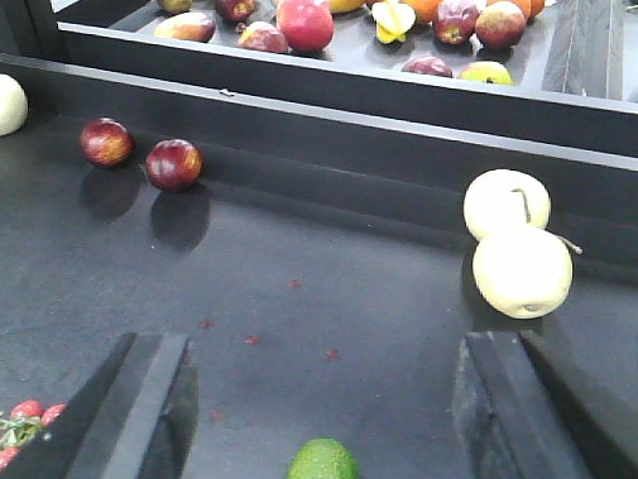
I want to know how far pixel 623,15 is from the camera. Approximately 109.3 centimeters
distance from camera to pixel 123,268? Approximately 64.0 centimeters
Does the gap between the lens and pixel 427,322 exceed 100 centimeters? No
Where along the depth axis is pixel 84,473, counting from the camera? Approximately 8.3 centimeters
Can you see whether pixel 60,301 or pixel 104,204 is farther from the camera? Pixel 104,204
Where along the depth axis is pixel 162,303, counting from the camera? Approximately 60.0 centimeters
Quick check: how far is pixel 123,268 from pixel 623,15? Approximately 96.6 centimeters
